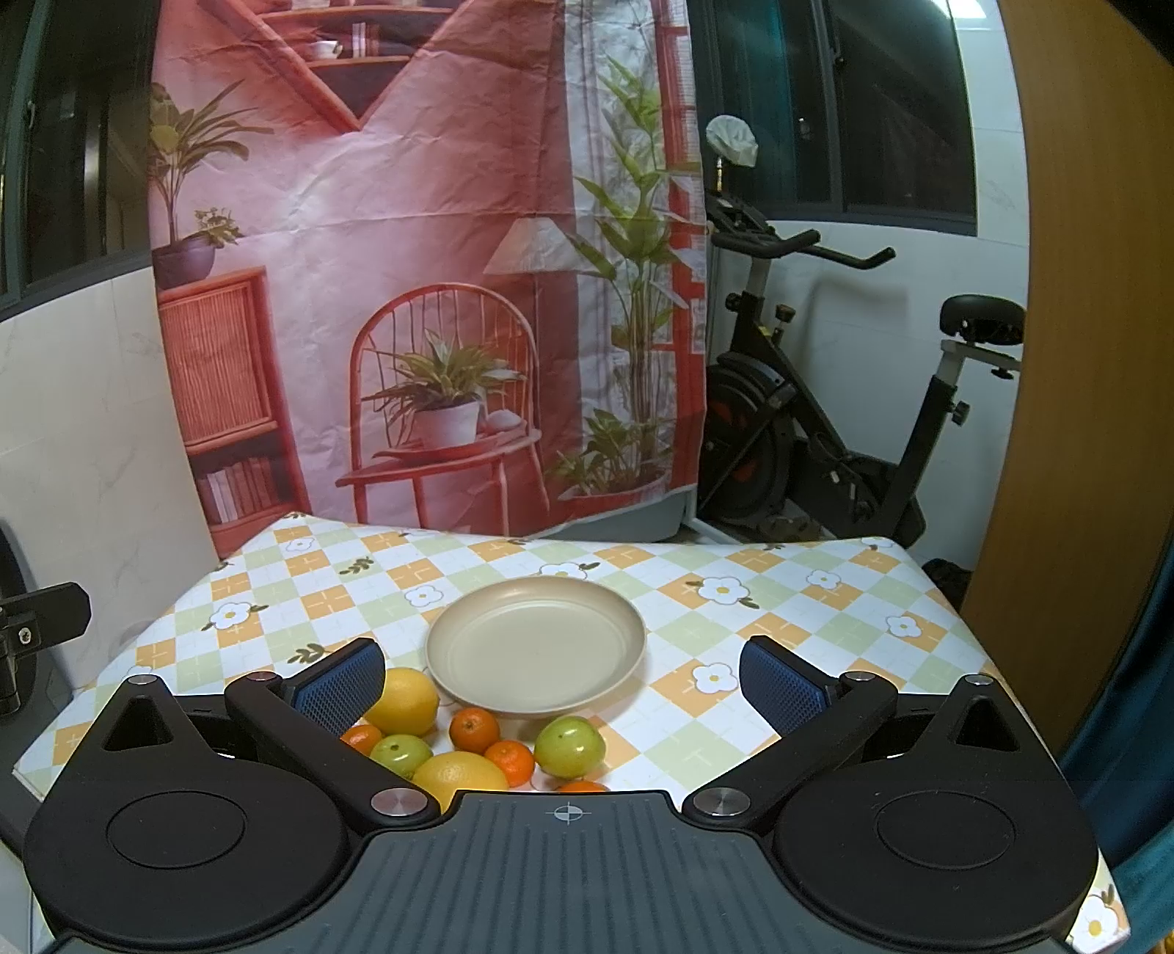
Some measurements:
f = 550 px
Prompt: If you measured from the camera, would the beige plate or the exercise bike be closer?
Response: beige plate

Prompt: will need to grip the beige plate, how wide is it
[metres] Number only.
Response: 0.198

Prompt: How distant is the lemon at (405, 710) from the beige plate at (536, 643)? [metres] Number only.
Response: 0.158

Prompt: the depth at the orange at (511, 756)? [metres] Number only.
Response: 0.354

